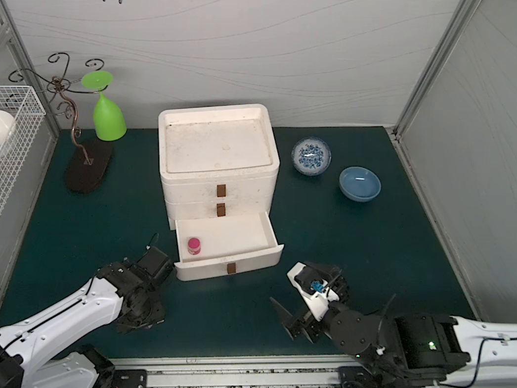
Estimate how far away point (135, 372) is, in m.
0.764
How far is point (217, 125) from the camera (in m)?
0.919
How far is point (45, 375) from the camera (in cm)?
54.5
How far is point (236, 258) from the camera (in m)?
0.861
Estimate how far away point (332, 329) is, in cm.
50.4
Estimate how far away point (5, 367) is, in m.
0.413
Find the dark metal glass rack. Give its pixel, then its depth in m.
(82, 173), 1.101 m
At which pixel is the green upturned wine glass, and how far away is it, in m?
(108, 123), 0.945 m
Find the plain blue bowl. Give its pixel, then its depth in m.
(361, 184), 1.076 m
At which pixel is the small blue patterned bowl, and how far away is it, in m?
(312, 156), 1.138 m
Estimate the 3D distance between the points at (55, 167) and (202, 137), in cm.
54.1
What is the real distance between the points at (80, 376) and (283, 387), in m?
0.420
